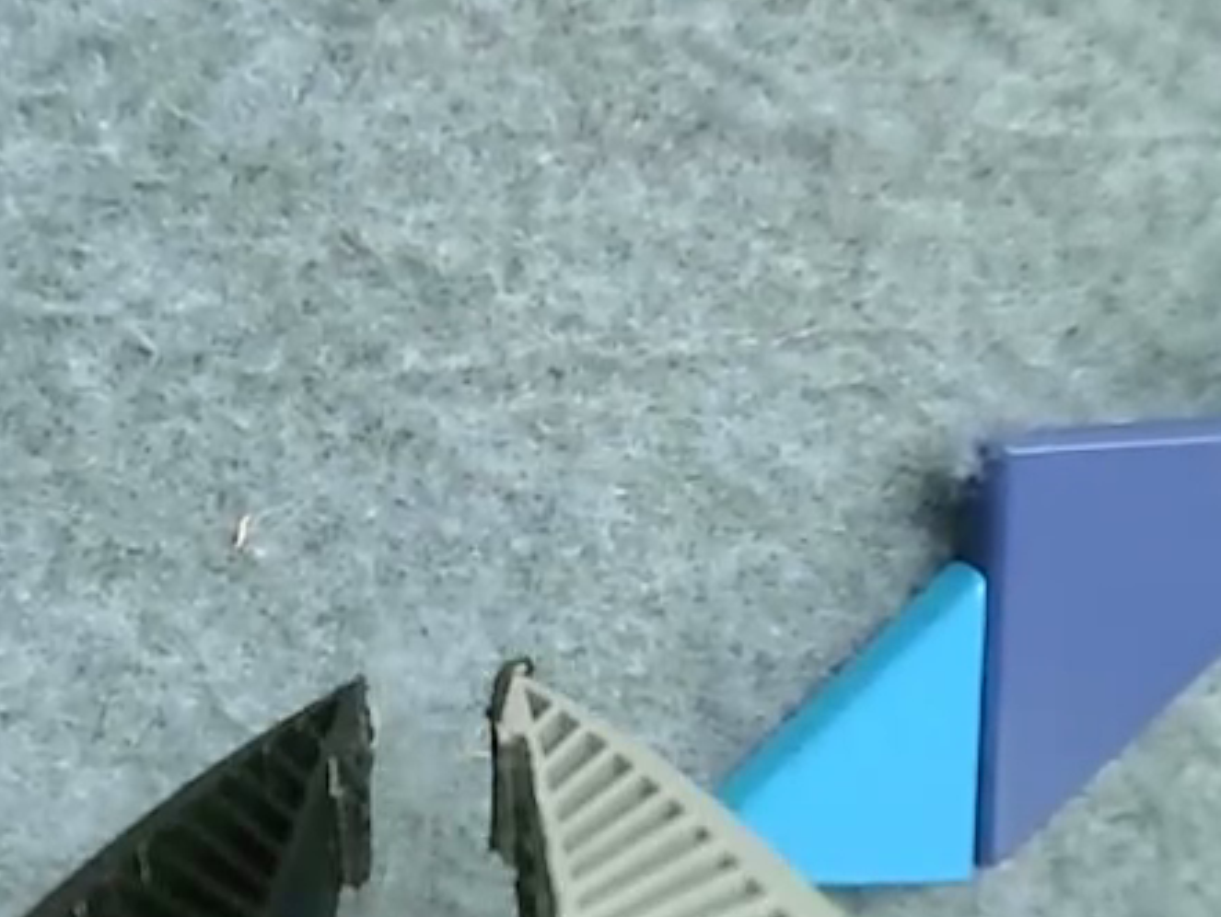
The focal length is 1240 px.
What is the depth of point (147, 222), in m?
0.132
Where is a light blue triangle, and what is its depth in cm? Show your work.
Location: (877, 766)
Edges: (838, 673), (976, 816)
Apparent size = √((976 - 838)² + (816 - 673)²) = 199 px
Actual size ≈ 2.0 cm
Distance from the camera = focal length × actual size / apparent size = 1240 × 2.0 / 199 = 12.5 cm
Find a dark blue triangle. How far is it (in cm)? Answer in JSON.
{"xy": [1131, 564], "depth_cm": 12.7}
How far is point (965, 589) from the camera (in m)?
0.130
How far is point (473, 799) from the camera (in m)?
0.142
